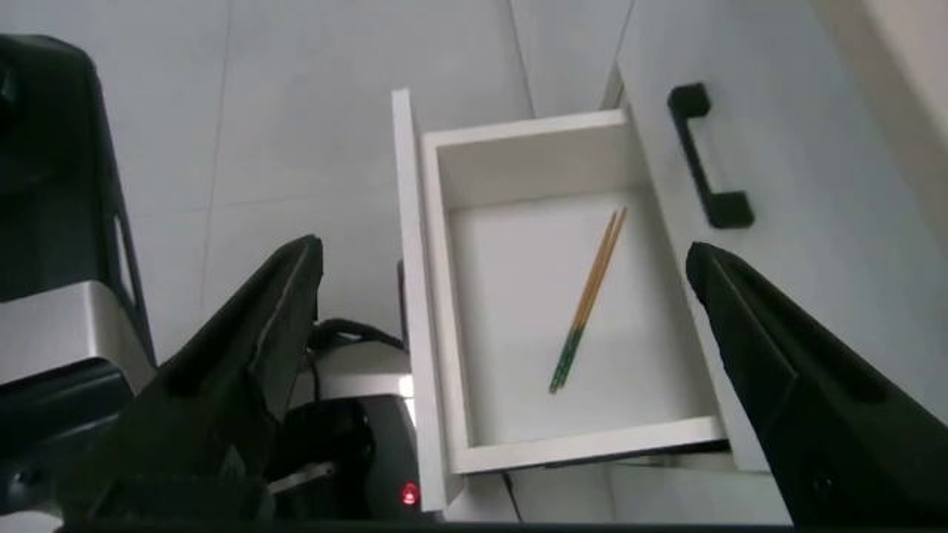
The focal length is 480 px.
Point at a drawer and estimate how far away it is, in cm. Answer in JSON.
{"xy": [514, 187], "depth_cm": 54.2}
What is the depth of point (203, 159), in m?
1.10
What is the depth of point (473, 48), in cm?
111.3
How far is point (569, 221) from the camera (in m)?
0.55
